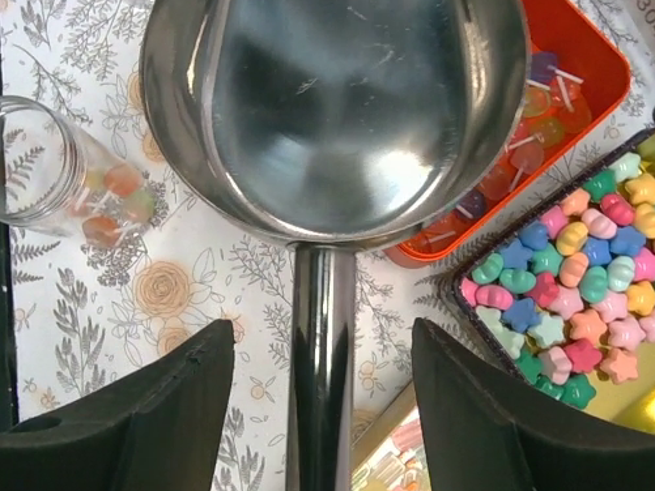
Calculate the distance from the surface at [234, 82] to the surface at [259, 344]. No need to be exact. About 22 centimeters, straight-line.
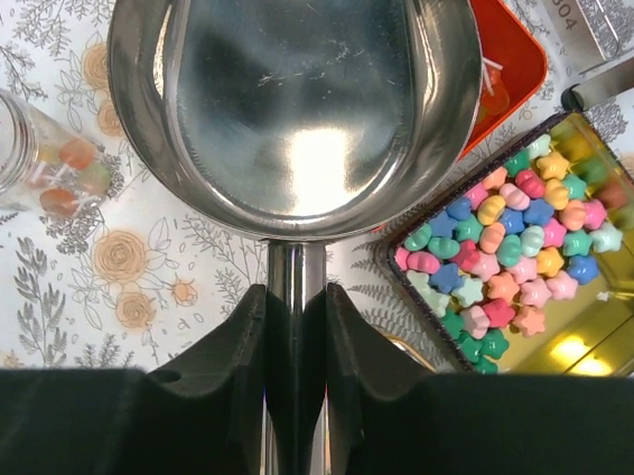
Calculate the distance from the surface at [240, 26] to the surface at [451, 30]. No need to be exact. About 7 centimeters, straight-line.
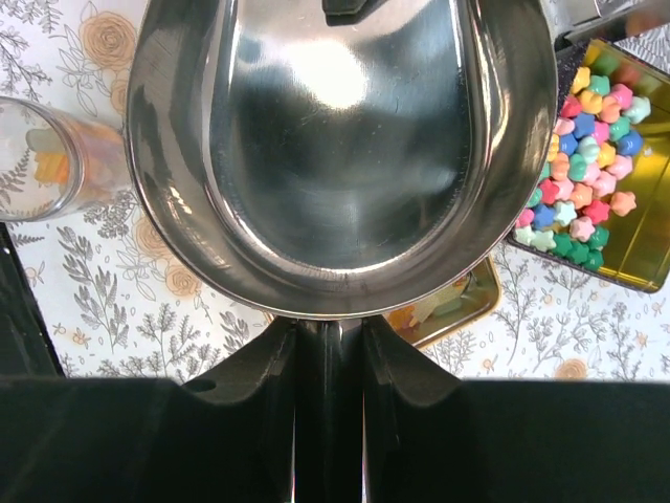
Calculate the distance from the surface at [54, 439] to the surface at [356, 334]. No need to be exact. About 9 centimeters, straight-line.
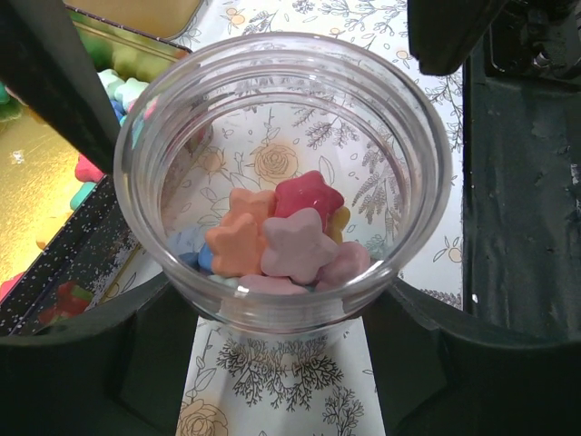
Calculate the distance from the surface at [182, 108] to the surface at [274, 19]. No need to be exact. About 23 centimeters, straight-line.
